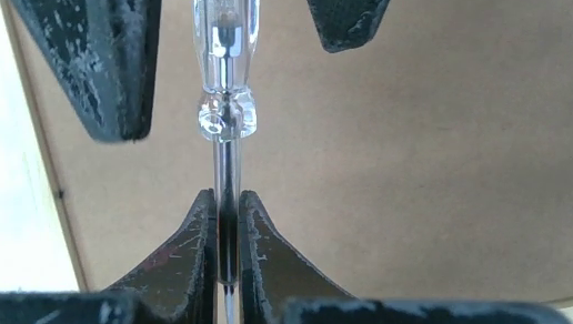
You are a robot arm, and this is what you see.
Q: camera distance: pixel x=86, y=224 less than pixel x=410, y=118? Answer yes or no.
A: no
Q: What's the camera's distance to pixel x=288, y=204 in centimetres? Digits only.
A: 25
Q: camera to pixel x=154, y=238 distance pls
I need it in centimetres. Digits only.
A: 27
Q: Could you check which is nearer to the camera, pixel x=258, y=131 or pixel x=37, y=233?
A: pixel x=258, y=131
Q: What depth does the camera see pixel x=100, y=233 at in centimetres? Digits only.
A: 27
Q: Pixel x=100, y=233 to pixel x=258, y=131, how far in centimetres? Digits only.
A: 11
